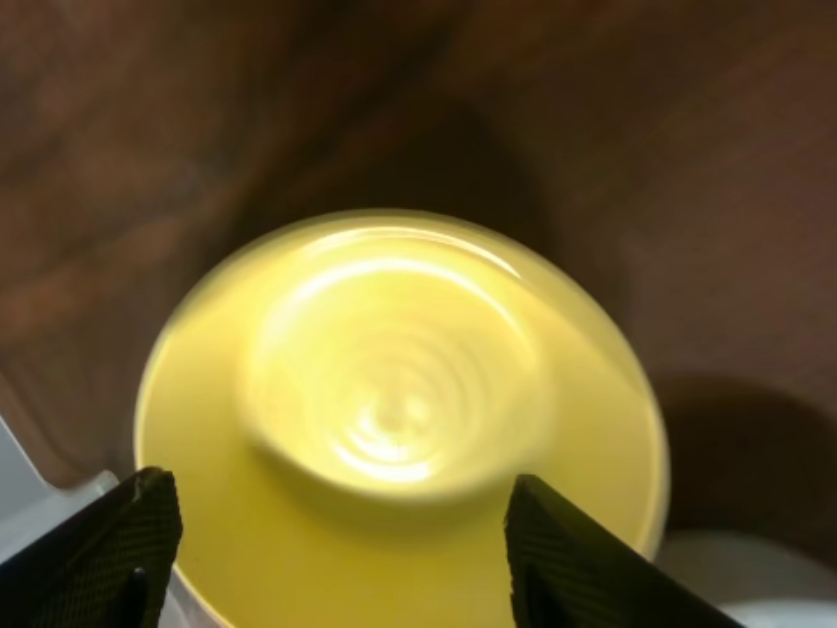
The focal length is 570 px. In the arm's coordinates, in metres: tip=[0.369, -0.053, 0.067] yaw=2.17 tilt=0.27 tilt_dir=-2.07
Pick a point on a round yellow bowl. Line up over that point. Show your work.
Round yellow bowl: at (387, 367)
Spot straight below the gripper: (369, 378)
Gap right in the picture ≈ 0.005 m
Gap up in the picture ≈ 0.004 m
Picture right, in the arm's axes = (cos(yaw), sin(yaw)) = (cos(2.17), sin(2.17)) = (-0.564, 0.826)
Picture up, in the arm's axes = (-sin(yaw), cos(yaw)) = (-0.826, -0.564)
Move = gap right * picture right + gap up * picture up = 0.005 * (-0.564, 0.826) + 0.004 * (-0.826, -0.564) = (-0.006, 0.002) m
New position = tip + move = (0.369, -0.053) + (-0.006, 0.002) = (0.363, -0.051) m
Distance to move = sqrt((-0.006)^2 + 0.002^2) = 0.006 m
Lined up to begin with (within 0.02 m)? 0.006 < 0.02, so yes
